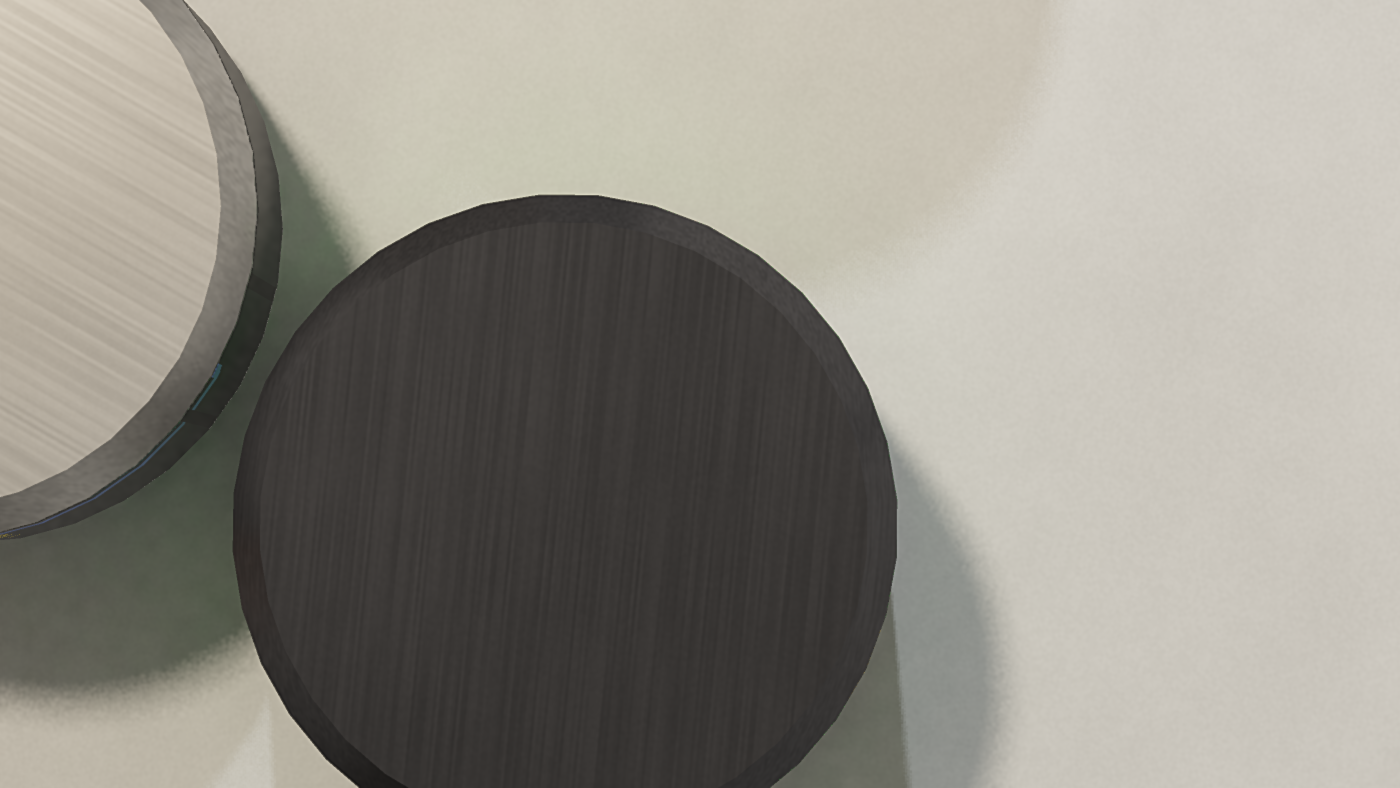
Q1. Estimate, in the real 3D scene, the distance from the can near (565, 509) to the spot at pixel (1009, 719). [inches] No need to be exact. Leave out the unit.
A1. 3

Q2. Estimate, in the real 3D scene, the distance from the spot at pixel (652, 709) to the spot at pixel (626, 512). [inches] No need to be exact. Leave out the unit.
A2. 1

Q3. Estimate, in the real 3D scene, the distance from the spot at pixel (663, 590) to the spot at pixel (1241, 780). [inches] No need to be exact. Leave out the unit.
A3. 4

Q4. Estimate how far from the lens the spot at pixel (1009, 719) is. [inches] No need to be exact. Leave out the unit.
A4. 18

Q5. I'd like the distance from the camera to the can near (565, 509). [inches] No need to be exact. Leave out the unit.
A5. 16

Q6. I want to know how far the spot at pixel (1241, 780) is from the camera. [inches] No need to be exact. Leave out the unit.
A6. 18

